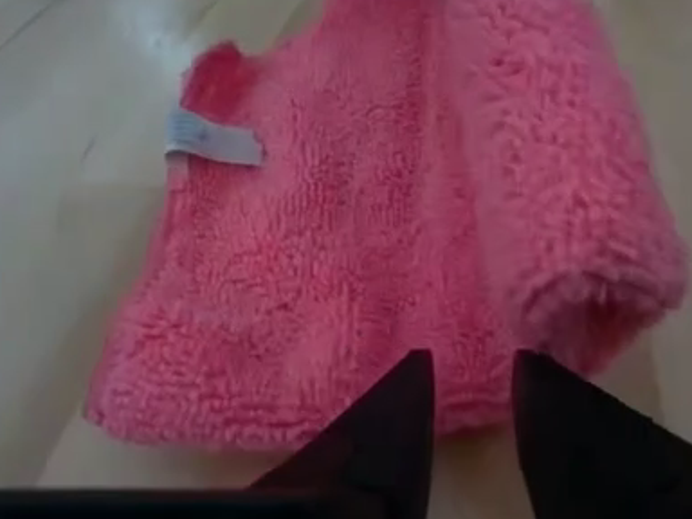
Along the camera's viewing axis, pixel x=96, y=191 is 21.2 centimeters out.
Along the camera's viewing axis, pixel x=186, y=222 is 16.3 centimeters out.
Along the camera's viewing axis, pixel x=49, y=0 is 33.3 centimeters out.
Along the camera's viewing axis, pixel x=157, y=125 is 23.5 centimeters out.
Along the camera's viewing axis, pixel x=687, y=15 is 23.5 centimeters out.
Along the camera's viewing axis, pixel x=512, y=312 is 9.9 centimeters out.
